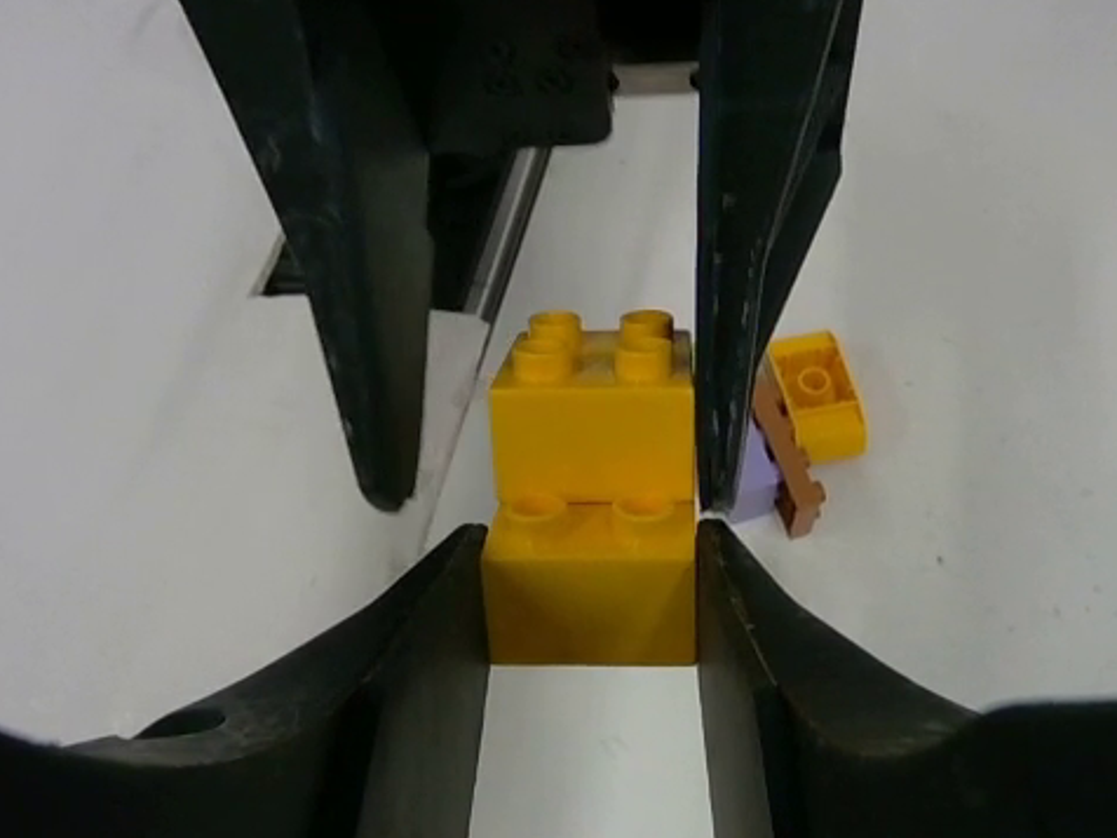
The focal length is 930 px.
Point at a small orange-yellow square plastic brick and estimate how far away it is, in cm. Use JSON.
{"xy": [585, 580], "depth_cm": 13.7}
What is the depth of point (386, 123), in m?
0.154
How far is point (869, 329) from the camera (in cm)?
44.1
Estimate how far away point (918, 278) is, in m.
0.455
